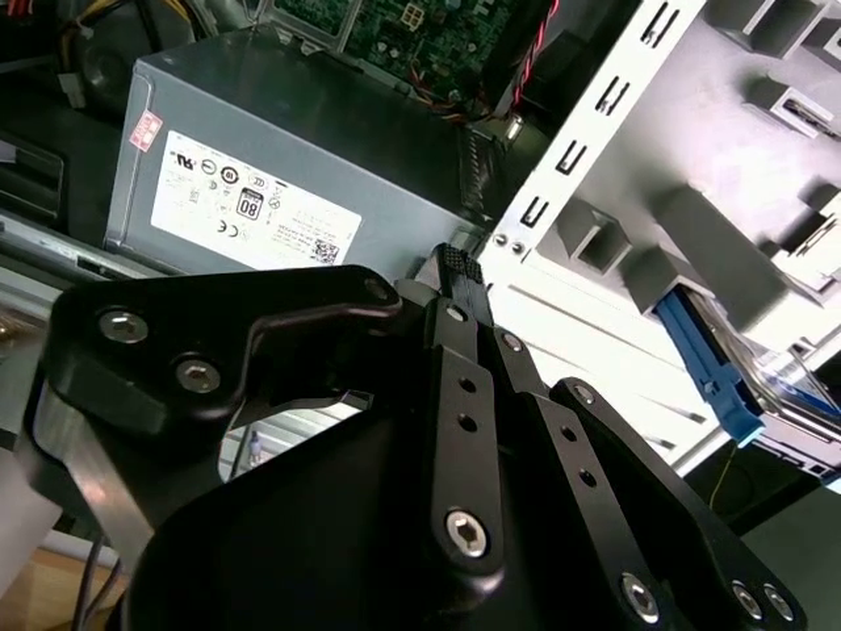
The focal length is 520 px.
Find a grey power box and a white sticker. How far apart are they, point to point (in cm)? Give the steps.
Grey power box: pixel (267, 157), depth ≈ 19.4 cm
White sticker: pixel (224, 204), depth ≈ 20.5 cm
Gap in the image plane ≈ 2.6 cm
Depth gap = 20.5 - 19.4 = 1.1 cm
Distance = √(gap in the image plane² + depth gap²) = √(2.6² + 1.1²) = 2.8 cm
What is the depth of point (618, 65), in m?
0.156
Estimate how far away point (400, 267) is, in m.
0.216
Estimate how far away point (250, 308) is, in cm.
9.0
